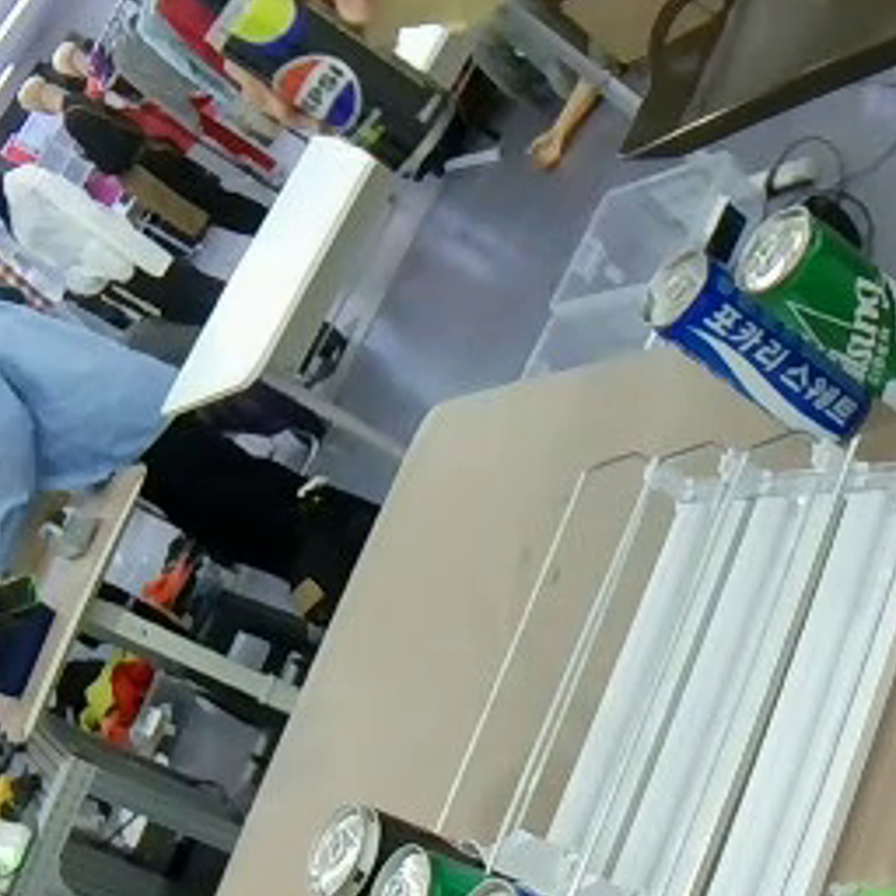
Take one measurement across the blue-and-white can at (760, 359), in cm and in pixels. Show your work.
Real span ≈ 13.5 cm
Opposite edges: (660, 274), (849, 435)
Span in the image = sqrt((849 - 660)^2 + (435 - 274)^2) = 248 px
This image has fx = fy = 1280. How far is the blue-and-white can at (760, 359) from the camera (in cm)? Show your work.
Depth = focal length * real span / span in the image = 1280 * 13.5 / 248 = 69.7 cm
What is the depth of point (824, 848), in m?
0.569
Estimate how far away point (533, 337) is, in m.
3.273
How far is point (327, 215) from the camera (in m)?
2.065
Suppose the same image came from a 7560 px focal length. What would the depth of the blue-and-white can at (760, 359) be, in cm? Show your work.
Depth = focal length * real span / span in the image = 7560 * 13.5 / 248 = 411.5 cm
